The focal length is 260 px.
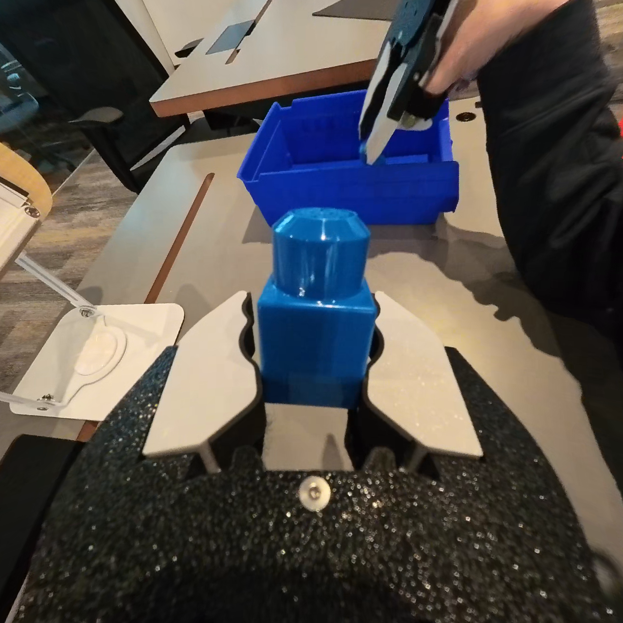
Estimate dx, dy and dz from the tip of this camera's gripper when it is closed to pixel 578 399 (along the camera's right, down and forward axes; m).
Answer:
(0.251, 0.092, 0.102)

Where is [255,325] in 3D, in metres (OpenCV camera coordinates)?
(-0.065, 0.017, 0.303)

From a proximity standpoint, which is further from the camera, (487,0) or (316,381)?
(487,0)

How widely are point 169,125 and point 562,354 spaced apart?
1574mm

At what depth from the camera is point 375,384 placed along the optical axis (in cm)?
7.7

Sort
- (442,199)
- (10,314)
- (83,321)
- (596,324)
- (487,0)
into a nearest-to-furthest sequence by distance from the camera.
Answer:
(487,0) → (596,324) → (442,199) → (83,321) → (10,314)

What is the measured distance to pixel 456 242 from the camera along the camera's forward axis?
0.36m

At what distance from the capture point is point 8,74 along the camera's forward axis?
2128 millimetres

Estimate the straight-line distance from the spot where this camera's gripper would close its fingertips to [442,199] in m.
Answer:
0.29

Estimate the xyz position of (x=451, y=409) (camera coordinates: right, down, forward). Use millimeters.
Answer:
(37, 26, 70)

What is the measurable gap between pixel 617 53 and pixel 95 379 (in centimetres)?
320.6

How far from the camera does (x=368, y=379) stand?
0.08 m

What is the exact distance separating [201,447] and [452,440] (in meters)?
0.06

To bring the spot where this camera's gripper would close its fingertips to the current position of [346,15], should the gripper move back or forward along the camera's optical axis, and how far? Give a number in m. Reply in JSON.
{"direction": "forward", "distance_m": 0.532}

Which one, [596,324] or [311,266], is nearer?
[311,266]

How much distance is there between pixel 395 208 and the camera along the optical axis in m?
0.37

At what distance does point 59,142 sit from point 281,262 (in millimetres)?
3744

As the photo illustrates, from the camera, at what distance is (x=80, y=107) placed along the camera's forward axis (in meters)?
0.96

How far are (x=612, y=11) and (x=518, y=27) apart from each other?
3489 mm

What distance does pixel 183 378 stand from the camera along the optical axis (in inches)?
3.07

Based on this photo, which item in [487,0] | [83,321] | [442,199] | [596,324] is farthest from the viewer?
[83,321]

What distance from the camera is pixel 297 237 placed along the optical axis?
67 mm

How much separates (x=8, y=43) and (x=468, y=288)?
149.0 centimetres

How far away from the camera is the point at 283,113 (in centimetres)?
46.7

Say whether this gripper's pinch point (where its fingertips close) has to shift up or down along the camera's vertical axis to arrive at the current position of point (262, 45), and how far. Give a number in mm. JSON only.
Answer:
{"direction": "up", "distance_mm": 681}

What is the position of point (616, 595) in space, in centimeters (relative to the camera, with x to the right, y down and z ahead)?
(21.4, 19.9, 18.3)

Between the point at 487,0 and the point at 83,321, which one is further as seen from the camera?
the point at 83,321
